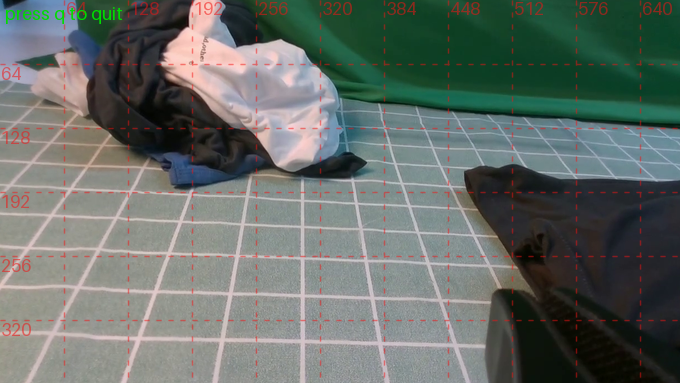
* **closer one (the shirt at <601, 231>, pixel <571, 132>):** the shirt at <601, 231>
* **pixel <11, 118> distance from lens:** 50.6 cm
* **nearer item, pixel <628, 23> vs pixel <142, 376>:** pixel <142, 376>
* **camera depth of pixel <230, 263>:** 35.3 cm
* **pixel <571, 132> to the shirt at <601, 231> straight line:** 30.8 cm
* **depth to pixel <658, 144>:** 61.4 cm
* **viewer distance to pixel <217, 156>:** 44.1 cm
